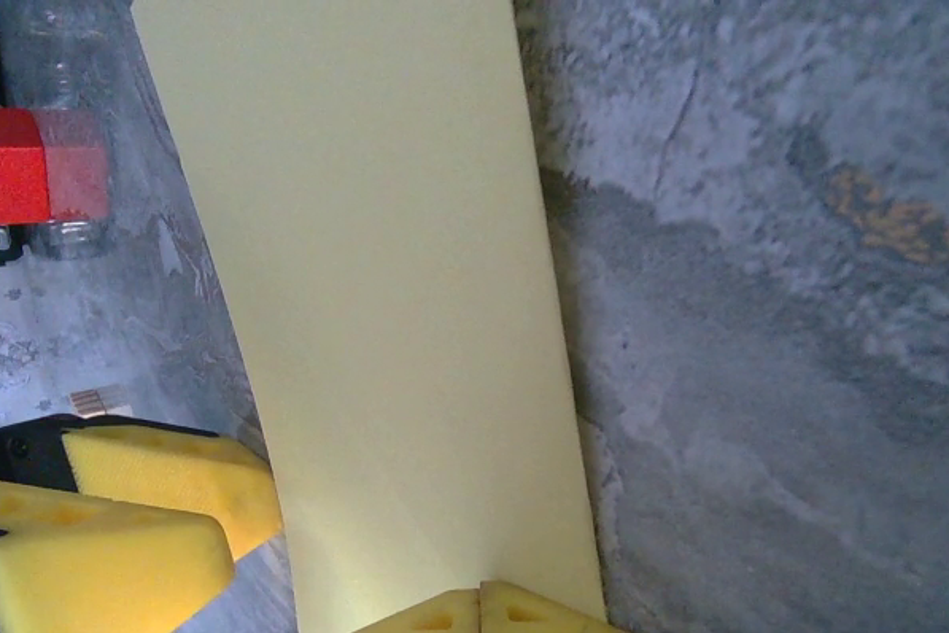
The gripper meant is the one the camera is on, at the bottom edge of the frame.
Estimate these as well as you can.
To bring the tool in line with the yellow paper sheet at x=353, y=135, nudge it left.
Only counting the approach direction, the yellow paper sheet is forward of the fingertip plane by 3.1 cm.
